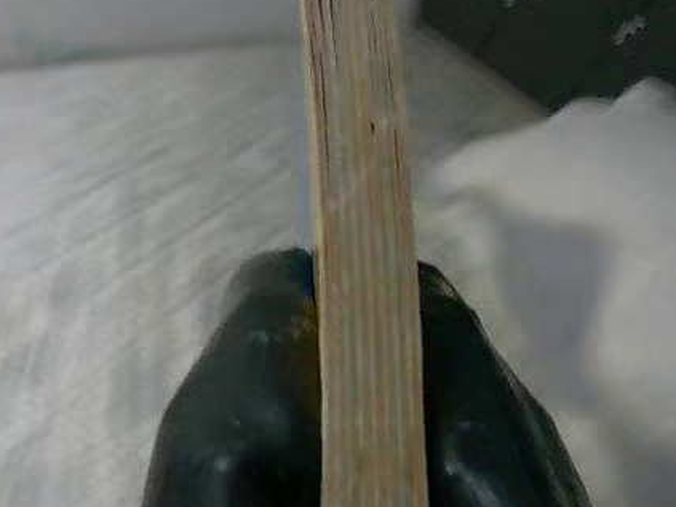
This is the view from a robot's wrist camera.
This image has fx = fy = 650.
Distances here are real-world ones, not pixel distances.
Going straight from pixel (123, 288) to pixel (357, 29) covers 0.691 m.
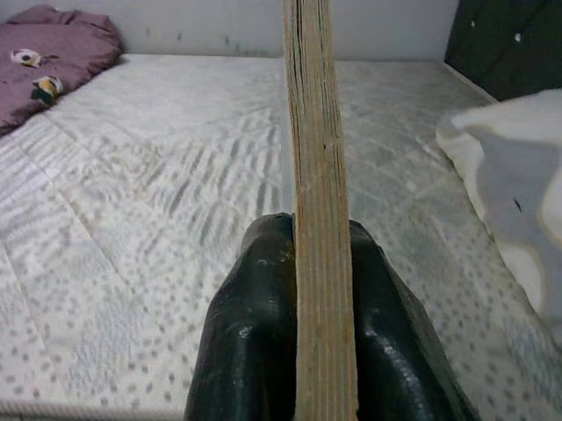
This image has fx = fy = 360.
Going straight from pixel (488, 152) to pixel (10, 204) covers 0.775 m.
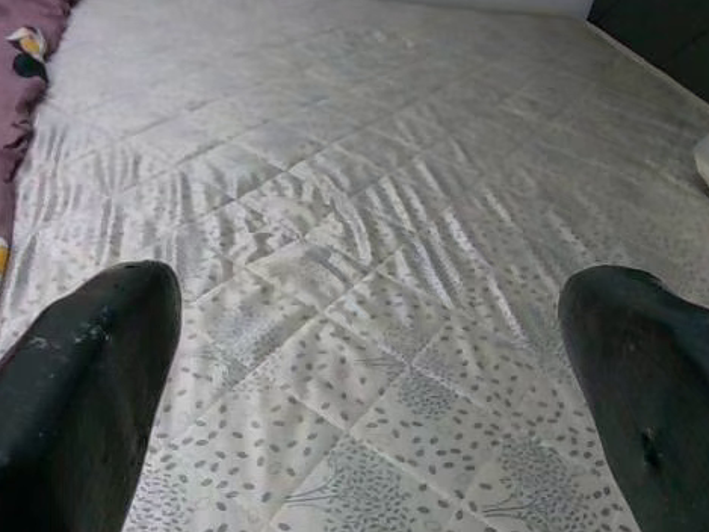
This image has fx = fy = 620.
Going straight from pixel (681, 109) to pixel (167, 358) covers 1.362 m.
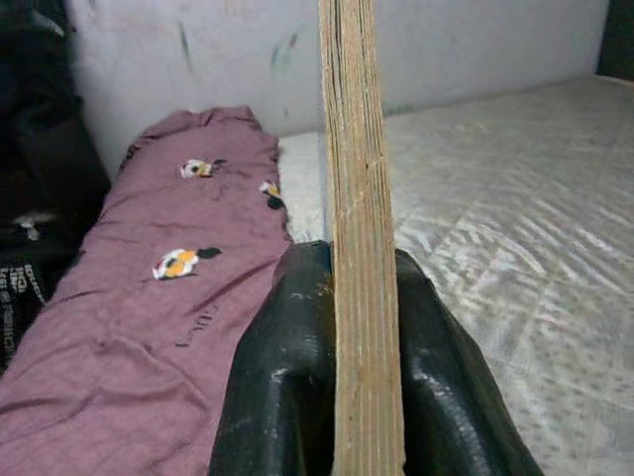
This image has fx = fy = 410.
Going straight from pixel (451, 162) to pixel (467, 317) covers 0.582 m.
